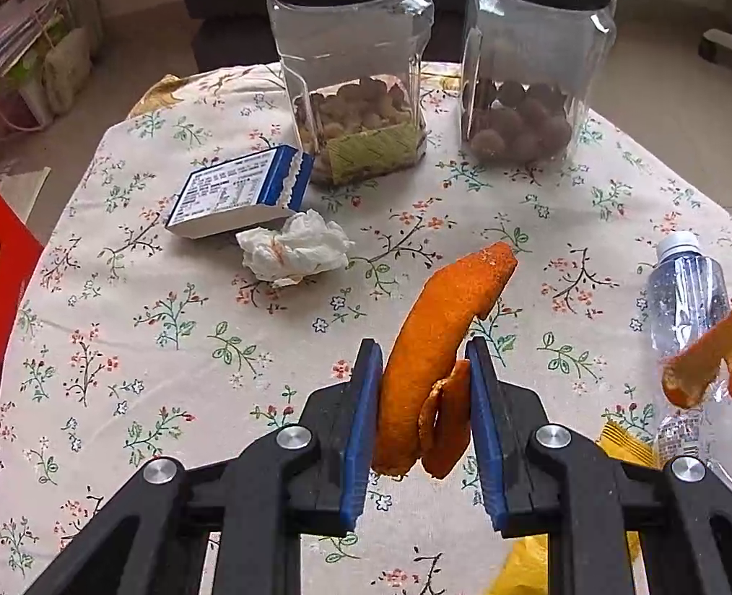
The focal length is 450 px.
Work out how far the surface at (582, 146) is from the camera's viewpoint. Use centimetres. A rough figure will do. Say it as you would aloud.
Thirty-two centimetres.
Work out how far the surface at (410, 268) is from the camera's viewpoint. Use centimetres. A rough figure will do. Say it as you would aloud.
Twenty-eight centimetres.
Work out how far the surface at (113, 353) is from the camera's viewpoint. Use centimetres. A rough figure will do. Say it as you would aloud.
Twenty-seven centimetres.
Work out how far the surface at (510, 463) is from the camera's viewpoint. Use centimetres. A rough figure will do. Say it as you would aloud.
Seven centimetres.
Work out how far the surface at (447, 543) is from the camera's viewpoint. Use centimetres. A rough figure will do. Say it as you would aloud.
Twenty centimetres.
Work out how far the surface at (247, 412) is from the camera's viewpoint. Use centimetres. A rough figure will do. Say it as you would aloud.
Twenty-four centimetres.
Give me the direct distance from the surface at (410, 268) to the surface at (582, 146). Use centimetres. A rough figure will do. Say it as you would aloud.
Nineteen centimetres.
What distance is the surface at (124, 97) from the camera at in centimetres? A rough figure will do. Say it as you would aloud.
Eighty-six centimetres.
